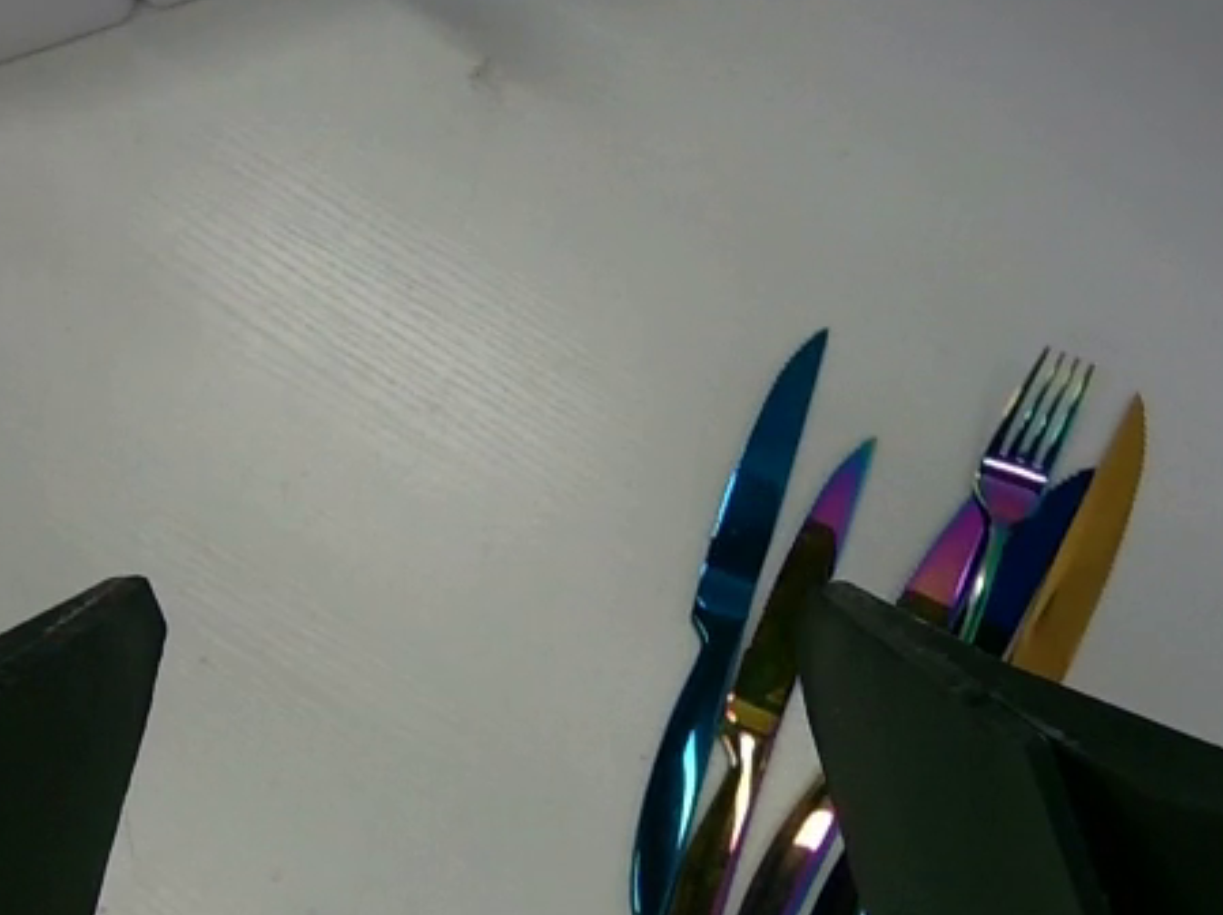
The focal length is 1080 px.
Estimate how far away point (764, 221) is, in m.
0.401
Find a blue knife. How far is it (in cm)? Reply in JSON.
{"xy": [755, 491], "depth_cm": 37.6}
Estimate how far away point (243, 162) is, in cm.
41.8
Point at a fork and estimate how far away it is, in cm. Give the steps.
Location: (1014, 469)
Endpoints: (977, 477), (1036, 506)
Apparent span = sqrt((1036 - 977)^2 + (506 - 477)^2) = 66 px
Real span: about 2.2 cm
Distance from the camera = focal length * real span / apparent span = 1080 * 2.2 / 66 = 36.0 cm
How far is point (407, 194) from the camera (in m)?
0.411
